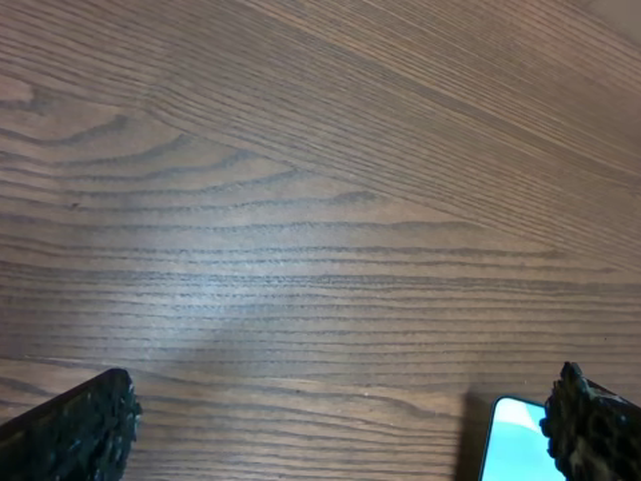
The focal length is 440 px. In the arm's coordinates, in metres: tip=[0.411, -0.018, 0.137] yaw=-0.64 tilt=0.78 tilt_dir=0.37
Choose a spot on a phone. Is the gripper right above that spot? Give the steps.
Phone: at (517, 460)
Spot straight below the gripper: (215, 351)
Offset right in the picture ≈ 0.203 m
Offset up in the picture ≈ -0.075 m
Picture right, in the arm's axes = (cos(yaw), sin(yaw)) = (cos(-0.64), sin(-0.64)) = (0.802, -0.597)
Picture up, in the arm's axes = (-sin(yaw), cos(yaw)) = (0.597, 0.802)
Move = offset right × picture right + offset up × picture up = 0.203 × (0.802, -0.597) + (-0.075) × (0.597, 0.802) = (0.118, -0.181) m
Goal = tip + move = (0.411, -0.018) + (0.118, -0.181) = (0.529, -0.199) m
Distance to move = √(0.118² + (-0.181)²) = 0.216 m
Lined up (within 0.02 m)? 0.216 ≥ 0.02, so no
